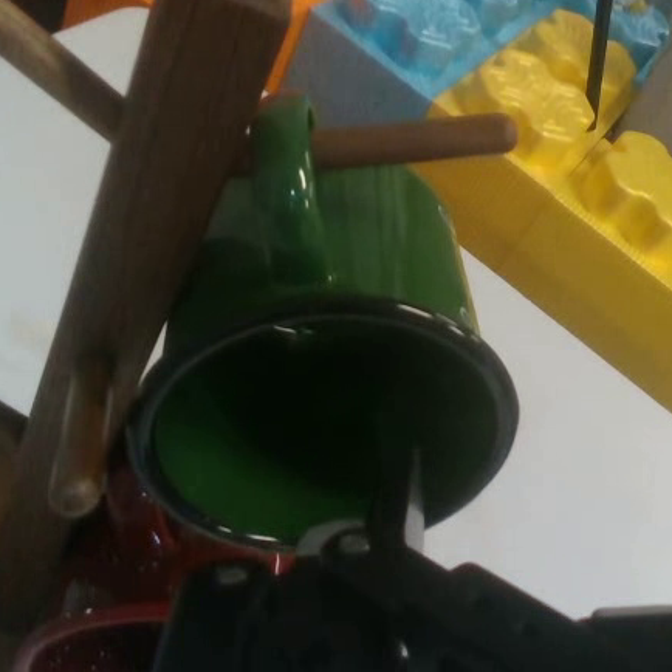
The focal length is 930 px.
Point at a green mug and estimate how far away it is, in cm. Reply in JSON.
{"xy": [324, 342], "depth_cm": 28.2}
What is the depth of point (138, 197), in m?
0.197
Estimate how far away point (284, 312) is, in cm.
19.5
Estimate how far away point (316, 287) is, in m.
0.199
